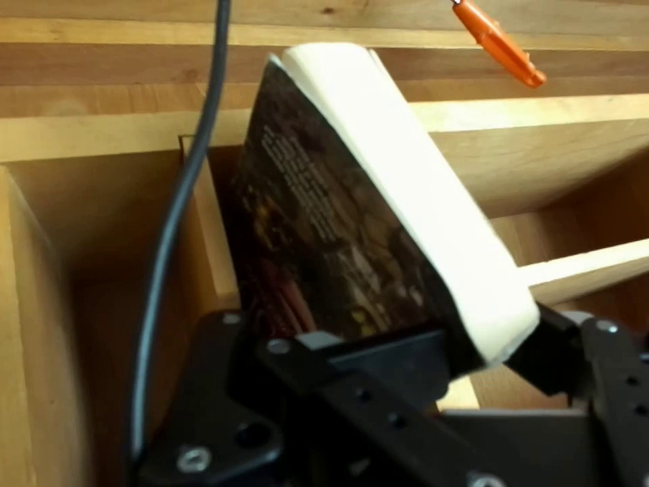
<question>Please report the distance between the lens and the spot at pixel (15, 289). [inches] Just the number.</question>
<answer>6.2</answer>
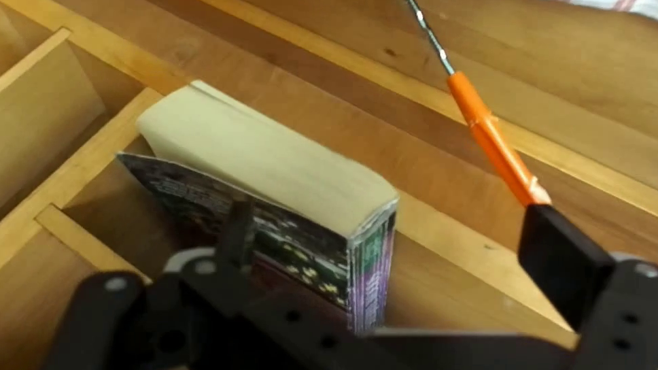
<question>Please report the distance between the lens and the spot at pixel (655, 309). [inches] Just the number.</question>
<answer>3.8</answer>
